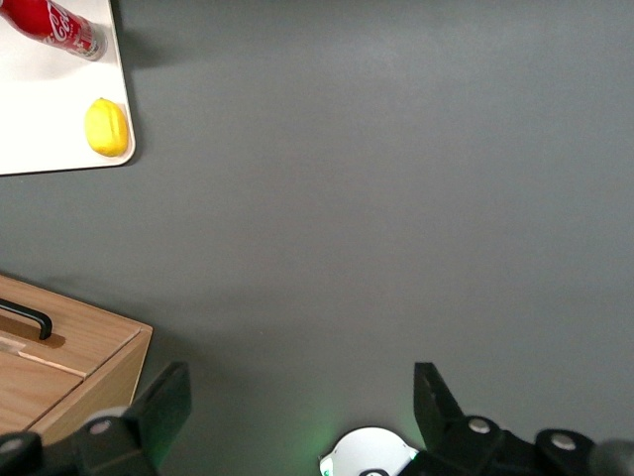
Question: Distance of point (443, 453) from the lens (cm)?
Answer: 8.4 cm

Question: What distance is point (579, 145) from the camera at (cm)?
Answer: 59.3 cm

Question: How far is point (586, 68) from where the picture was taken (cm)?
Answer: 57.0 cm

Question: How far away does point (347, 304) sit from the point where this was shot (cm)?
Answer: 64.4 cm

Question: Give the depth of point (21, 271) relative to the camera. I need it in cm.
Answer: 62.9 cm

